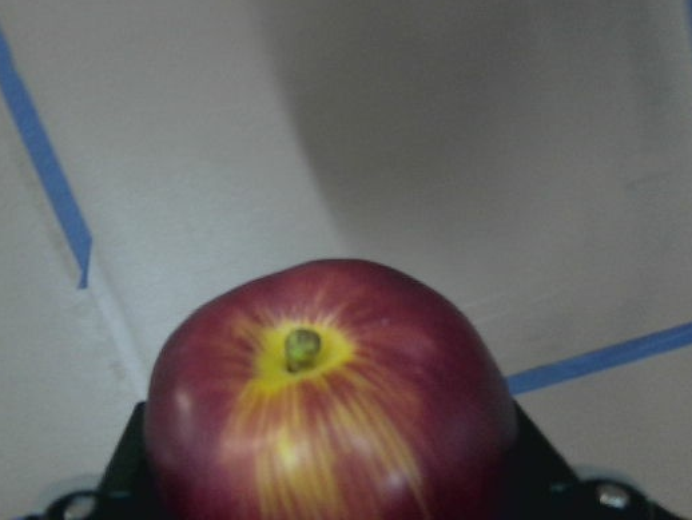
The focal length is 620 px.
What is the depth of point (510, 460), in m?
0.122
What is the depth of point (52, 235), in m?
0.253
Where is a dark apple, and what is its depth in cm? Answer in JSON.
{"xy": [325, 392], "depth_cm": 11.8}
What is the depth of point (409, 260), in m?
0.248
